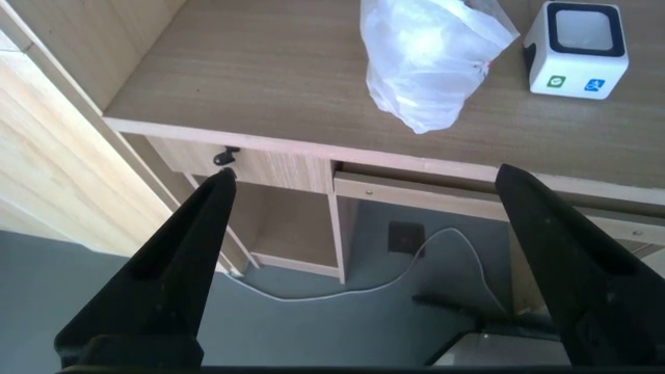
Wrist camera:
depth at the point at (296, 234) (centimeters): 97
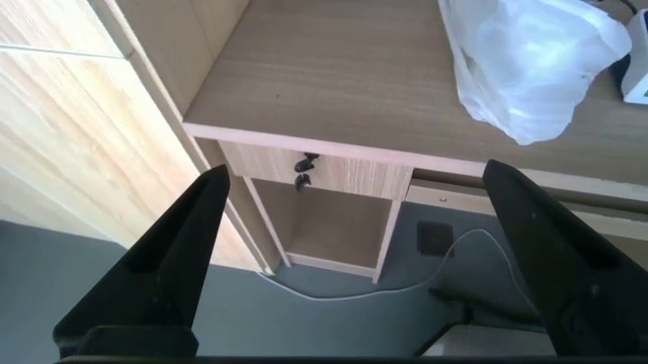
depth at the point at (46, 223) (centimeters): 95
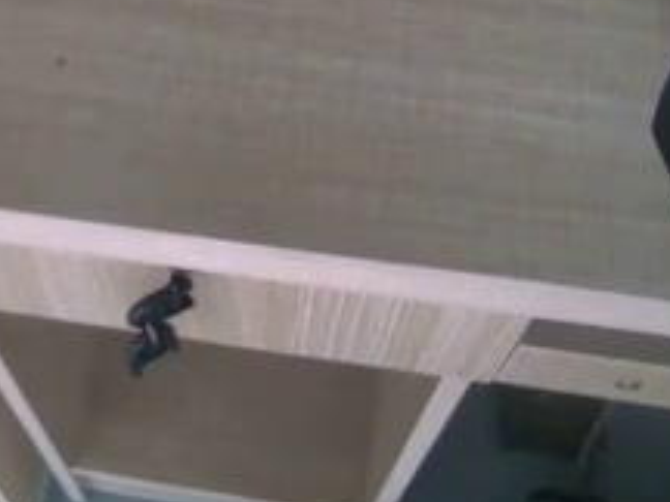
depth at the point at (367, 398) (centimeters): 92
